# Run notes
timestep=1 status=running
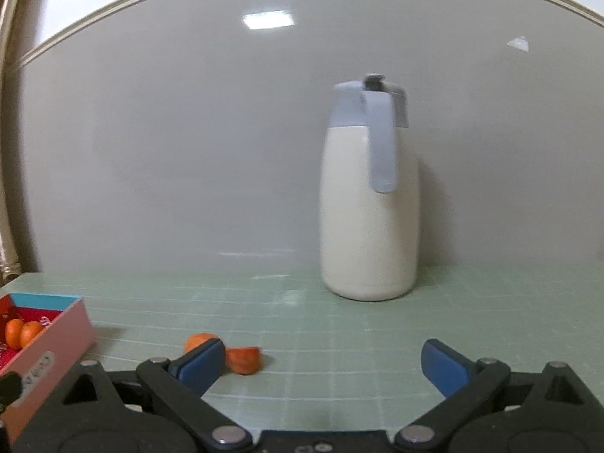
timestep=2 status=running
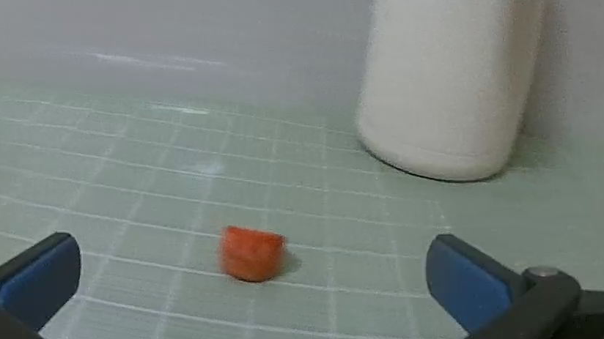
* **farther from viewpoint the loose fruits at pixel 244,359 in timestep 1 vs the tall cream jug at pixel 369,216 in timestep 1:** tall cream jug
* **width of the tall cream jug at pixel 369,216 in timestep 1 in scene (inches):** 5
